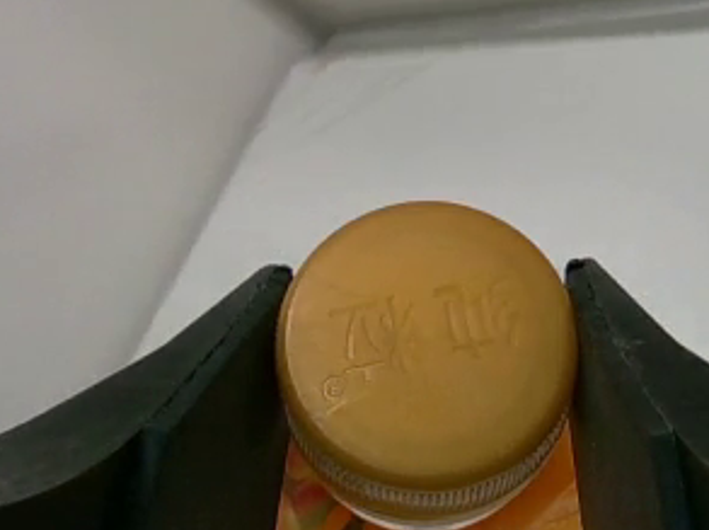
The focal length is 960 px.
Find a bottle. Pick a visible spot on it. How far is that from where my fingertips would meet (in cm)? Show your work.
Where the fingertips would meet: pixel (433, 283), depth ≈ 14.9 cm
Bottle: pixel (427, 327), depth ≈ 12.1 cm
Forward = object depth - fingertip depth = 12.1 - 14.9 = -2.8 cm
Right of the fingertips ≈ 0.0 cm
Down from the fingertips ≈ 0.2 cm
Straight-line distance = √(forward² + right² + down²) = √((-2.8)² + 0.0² + 0.2²) = 2.8 cm
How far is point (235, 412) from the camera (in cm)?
10.4
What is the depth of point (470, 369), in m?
0.118
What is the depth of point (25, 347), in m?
0.857
